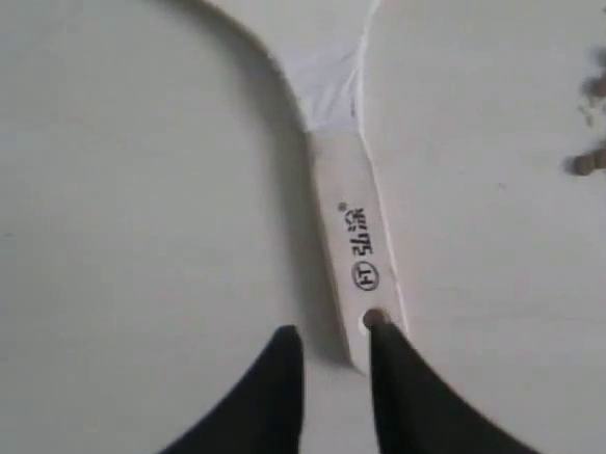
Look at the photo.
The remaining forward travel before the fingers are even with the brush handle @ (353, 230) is 79 millimetres.
